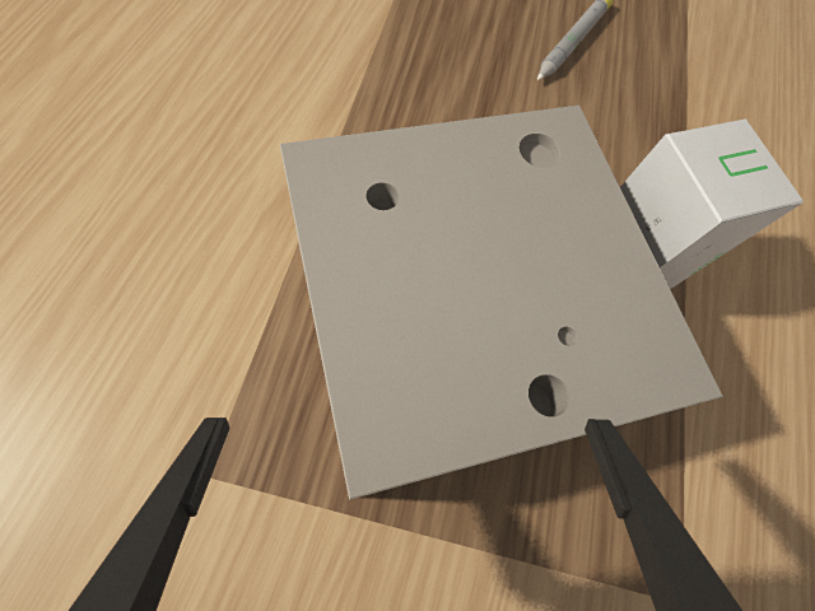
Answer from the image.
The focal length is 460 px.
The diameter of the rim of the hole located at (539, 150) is 1.9 cm.
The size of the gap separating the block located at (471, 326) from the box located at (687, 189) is 1.6 cm.
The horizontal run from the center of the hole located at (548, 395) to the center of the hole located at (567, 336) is 2.4 cm.
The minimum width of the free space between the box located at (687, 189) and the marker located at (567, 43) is 12.3 cm.
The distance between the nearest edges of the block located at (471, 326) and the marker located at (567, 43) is 9.7 cm.
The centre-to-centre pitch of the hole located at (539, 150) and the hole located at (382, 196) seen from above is 7.4 cm.
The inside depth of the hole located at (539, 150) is 0.6 cm.
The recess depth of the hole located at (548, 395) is 1.7 cm.
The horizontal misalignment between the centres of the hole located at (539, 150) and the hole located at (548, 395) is 10.7 cm.
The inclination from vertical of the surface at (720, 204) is 89°.
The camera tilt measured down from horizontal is 67°.
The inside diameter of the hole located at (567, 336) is 0.7 cm.
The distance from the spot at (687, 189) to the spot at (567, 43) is 19.6 cm.
